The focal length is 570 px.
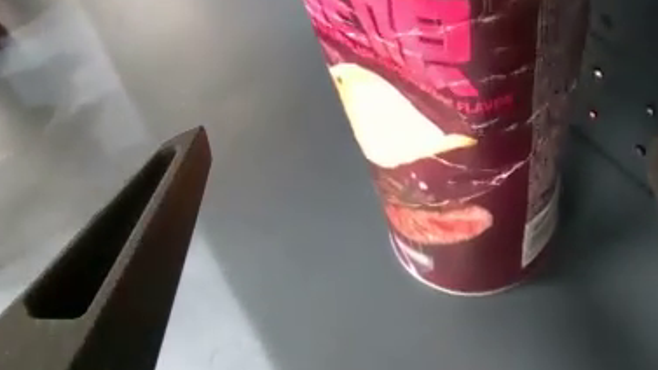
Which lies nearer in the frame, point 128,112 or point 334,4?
point 334,4

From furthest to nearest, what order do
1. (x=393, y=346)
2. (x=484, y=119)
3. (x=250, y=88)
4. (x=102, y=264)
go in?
(x=250, y=88)
(x=393, y=346)
(x=484, y=119)
(x=102, y=264)

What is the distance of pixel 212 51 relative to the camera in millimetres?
350

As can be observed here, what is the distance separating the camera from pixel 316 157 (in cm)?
28.4

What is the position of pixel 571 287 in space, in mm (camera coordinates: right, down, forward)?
(93, 39, 209)

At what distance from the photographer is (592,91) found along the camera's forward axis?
0.703ft

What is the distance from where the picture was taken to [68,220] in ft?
1.02

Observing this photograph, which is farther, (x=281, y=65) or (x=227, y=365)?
(x=281, y=65)

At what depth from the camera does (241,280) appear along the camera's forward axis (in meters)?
0.26

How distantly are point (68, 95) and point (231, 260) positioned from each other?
179 mm

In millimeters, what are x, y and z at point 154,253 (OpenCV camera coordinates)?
(-28, 11, 97)

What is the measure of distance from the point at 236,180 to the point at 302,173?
3.5 cm

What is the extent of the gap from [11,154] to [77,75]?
0.204ft

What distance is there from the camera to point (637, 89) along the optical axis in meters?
0.19

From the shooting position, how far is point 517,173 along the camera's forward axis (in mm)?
152

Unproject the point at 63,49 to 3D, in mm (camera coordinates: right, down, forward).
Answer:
(-175, -90, 393)

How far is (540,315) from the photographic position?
0.684 feet

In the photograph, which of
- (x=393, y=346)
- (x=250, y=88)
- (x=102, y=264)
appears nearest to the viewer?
(x=102, y=264)

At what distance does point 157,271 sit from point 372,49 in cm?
6.5

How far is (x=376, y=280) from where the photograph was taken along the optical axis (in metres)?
0.24

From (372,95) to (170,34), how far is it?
26.6 centimetres

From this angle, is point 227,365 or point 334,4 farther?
point 227,365
